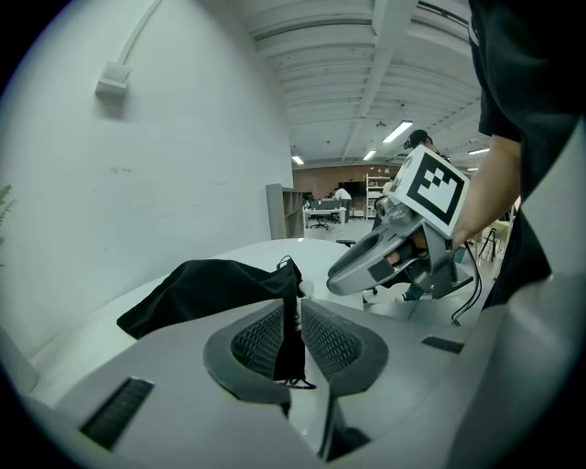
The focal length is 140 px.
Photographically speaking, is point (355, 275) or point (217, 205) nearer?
point (355, 275)

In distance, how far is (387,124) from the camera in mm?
2267

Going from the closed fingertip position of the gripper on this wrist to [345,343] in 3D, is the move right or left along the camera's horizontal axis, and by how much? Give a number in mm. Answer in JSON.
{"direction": "right", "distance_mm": 20}

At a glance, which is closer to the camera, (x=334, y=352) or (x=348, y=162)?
(x=334, y=352)

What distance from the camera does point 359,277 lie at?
0.468 feet

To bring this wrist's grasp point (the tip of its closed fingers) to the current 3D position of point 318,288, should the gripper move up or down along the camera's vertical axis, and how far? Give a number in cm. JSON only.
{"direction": "down", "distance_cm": 6.0}

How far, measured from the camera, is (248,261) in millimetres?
421

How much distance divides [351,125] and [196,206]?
3.576 metres

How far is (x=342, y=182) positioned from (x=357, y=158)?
3.212 ft

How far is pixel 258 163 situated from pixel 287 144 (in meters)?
1.061

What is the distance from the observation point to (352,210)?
445.7 cm

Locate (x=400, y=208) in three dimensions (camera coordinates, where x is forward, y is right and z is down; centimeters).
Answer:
(11.8, 10.7, -2.4)

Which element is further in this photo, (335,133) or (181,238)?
(335,133)

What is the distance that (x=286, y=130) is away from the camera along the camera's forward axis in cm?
164.6

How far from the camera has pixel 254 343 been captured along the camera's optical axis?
0.066 meters

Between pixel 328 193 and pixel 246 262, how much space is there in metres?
4.350

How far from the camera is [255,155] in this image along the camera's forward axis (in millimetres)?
896

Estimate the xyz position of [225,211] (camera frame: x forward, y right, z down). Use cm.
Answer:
(63.9, -33.7, -10.4)

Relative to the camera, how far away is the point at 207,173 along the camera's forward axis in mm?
511

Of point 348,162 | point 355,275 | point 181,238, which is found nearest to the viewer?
point 355,275

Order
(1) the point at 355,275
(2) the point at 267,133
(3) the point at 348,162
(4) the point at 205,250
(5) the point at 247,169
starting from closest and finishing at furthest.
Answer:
(1) the point at 355,275, (4) the point at 205,250, (5) the point at 247,169, (2) the point at 267,133, (3) the point at 348,162

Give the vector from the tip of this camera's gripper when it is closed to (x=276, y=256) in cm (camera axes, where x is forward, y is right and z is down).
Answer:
(33.4, -6.6, 2.7)

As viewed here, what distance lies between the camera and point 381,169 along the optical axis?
399.3 centimetres

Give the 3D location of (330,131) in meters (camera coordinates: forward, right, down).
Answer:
(2.911, 0.916, -2.494)

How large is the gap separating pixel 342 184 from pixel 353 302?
459.8 centimetres

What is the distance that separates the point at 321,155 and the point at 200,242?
467.9 centimetres

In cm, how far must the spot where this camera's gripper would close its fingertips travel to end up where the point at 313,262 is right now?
28.0
